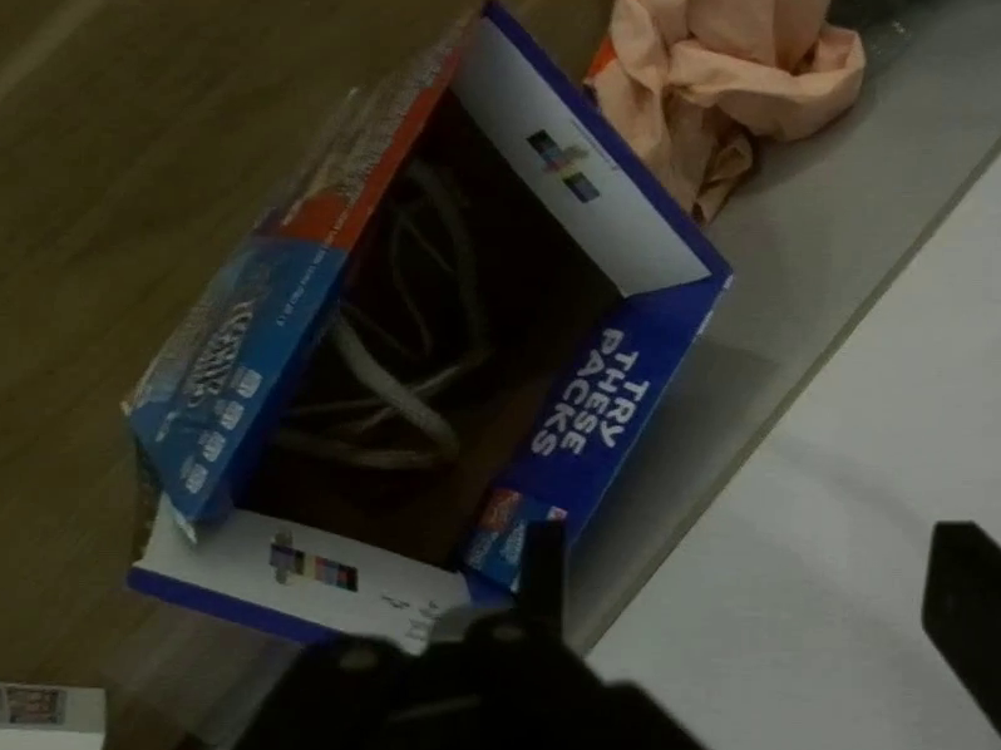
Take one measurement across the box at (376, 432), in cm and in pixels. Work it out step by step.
Real size ≈ 25.8 cm
Opposite edges: (233, 619), (609, 128)
Size in the image = √((609 − 233)² + (619 − 128)²) = 618 px
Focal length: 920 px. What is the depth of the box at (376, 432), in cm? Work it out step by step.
Distance = focal length × real size ÷ size in the image = 920 × 25.8 ÷ 618 = 38.4 cm
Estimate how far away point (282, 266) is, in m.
0.389
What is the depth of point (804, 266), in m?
0.554
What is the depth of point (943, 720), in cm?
31.0
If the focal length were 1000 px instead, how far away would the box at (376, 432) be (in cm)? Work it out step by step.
Distance = focal length × real size ÷ size in the image = 1000 × 25.8 ÷ 618 = 41.7 cm
